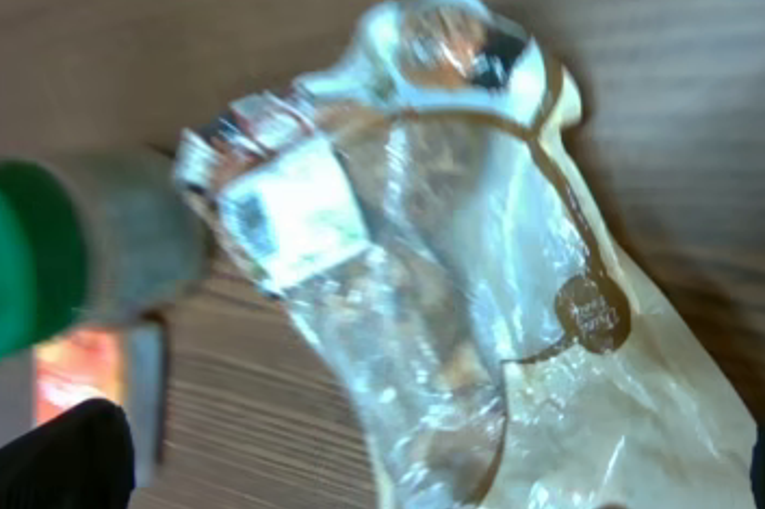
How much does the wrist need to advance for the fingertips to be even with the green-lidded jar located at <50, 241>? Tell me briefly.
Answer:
0.120 m ahead.
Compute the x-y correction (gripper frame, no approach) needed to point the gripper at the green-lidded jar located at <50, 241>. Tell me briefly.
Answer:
Move 0.125 m left and 0.038 m down.
